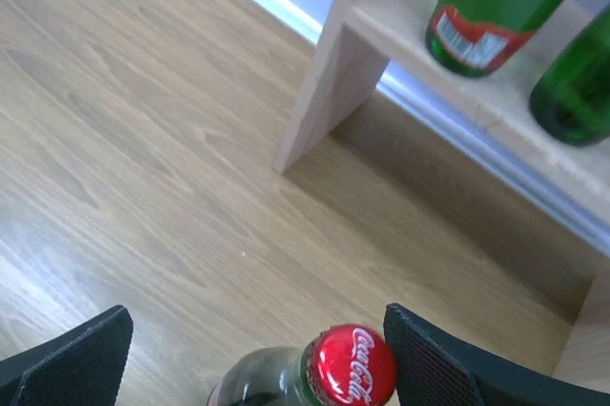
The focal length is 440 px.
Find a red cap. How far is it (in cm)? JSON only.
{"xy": [352, 372], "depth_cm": 12.3}
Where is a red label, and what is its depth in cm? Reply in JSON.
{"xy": [483, 46], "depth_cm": 27.9}
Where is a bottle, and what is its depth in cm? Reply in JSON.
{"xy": [277, 405], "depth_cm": 18.1}
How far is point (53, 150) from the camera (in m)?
0.454
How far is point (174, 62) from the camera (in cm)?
54.1
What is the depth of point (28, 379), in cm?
8.8
